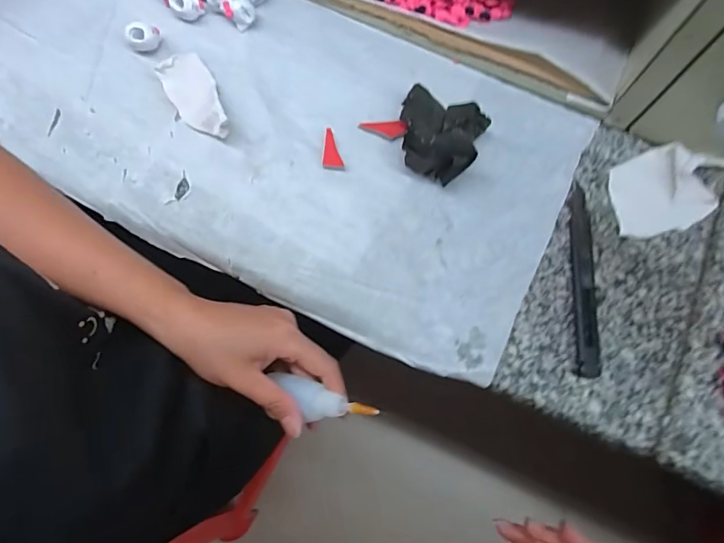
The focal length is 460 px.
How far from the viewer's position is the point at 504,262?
0.34m

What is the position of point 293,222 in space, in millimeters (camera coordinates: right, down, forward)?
(-51, -37, 346)

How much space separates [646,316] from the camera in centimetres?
33.3

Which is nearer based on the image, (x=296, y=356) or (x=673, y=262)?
(x=296, y=356)

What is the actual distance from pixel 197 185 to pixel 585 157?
305 millimetres

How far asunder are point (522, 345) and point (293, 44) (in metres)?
0.31

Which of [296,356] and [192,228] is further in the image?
[192,228]

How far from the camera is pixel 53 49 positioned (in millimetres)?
386

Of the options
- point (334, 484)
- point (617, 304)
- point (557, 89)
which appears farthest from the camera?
point (334, 484)

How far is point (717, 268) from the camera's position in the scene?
0.35m

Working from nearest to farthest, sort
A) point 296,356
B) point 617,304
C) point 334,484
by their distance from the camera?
point 296,356
point 617,304
point 334,484

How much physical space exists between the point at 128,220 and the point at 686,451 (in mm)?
427

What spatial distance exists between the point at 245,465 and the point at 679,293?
0.42m

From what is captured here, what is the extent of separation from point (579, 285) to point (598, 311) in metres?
0.02

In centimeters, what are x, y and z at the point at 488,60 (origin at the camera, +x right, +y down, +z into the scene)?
(10.3, -17.2, 37.7)

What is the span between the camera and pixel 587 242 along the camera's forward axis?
0.34 metres

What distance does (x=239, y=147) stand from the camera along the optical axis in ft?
1.19

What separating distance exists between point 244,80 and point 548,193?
262 millimetres

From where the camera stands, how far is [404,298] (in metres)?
0.33

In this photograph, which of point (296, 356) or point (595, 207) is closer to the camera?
point (296, 356)

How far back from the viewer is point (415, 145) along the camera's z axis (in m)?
0.34

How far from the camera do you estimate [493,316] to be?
13.00 inches

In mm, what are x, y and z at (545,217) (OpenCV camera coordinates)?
(139, -40, 350)
